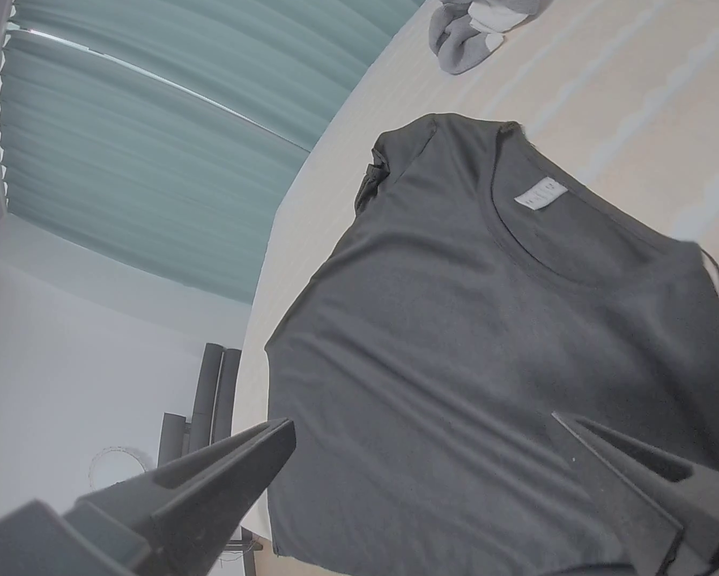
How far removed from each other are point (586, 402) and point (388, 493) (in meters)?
0.176

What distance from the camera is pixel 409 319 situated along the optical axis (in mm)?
247

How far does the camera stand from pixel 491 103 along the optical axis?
23.9 centimetres

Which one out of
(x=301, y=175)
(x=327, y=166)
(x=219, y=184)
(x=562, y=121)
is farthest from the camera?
(x=219, y=184)

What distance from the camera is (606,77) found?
0.413 ft

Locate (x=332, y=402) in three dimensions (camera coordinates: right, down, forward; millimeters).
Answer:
(-35, 136, 325)

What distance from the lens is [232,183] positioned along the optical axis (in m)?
1.769

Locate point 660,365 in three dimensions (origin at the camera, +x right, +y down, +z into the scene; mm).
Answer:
(132, 37, 77)

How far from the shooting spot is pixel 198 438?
1.792 m

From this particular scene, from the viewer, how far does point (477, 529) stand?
0.128 meters

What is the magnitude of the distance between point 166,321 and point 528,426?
2668mm

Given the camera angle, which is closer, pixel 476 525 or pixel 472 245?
pixel 476 525

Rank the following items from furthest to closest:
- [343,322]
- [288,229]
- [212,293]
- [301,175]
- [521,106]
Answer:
[212,293] > [301,175] > [288,229] > [343,322] > [521,106]

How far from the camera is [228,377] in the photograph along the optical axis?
2.188 meters

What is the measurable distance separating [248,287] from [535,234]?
8.955ft

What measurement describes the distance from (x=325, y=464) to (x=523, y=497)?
244 mm

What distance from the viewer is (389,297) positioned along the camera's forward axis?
0.935 ft

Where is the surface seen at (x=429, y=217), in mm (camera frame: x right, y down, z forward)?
(68, -70, 264)

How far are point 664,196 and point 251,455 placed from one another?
21.6cm

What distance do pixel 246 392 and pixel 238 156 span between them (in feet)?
4.770

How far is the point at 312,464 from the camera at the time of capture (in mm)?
327

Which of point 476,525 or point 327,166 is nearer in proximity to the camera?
point 476,525
